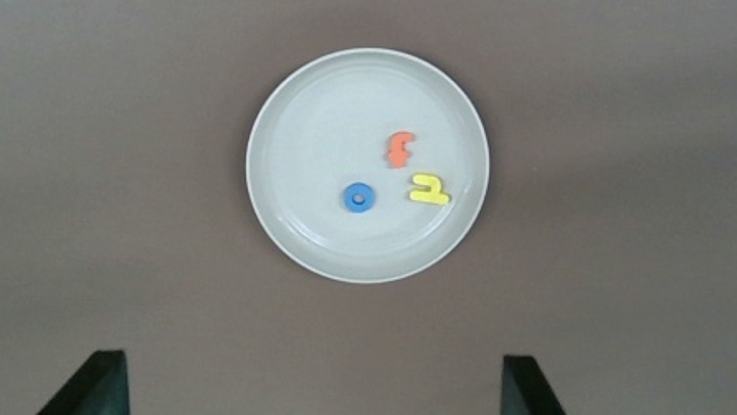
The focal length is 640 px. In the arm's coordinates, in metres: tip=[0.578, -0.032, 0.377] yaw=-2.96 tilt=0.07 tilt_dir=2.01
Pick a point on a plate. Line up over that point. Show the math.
Plate: at (367, 159)
Where the gripper would land: (336, 126)
Offset right in the picture: about 0.025 m
Offset up in the picture: about -0.030 m
Picture right, in the arm's axes = (cos(yaw), sin(yaw)) = (cos(-2.96), sin(-2.96)) = (-0.984, -0.181)
Picture up, in the arm's axes = (-sin(yaw), cos(yaw)) = (0.181, -0.984)
Move = offset right * picture right + offset up * picture up = 0.025 * (-0.984, -0.181) + (-0.030) * (0.181, -0.984) = (-0.030, 0.025) m
Target = tip + move = (0.578, -0.032) + (-0.030, 0.025) = (0.548, -0.007) m
Distance to move = sqrt((-0.030)^2 + 0.025^2) = 0.039 m
Already lined up (within 0.02 m)? 0.039 >= 0.02, so no
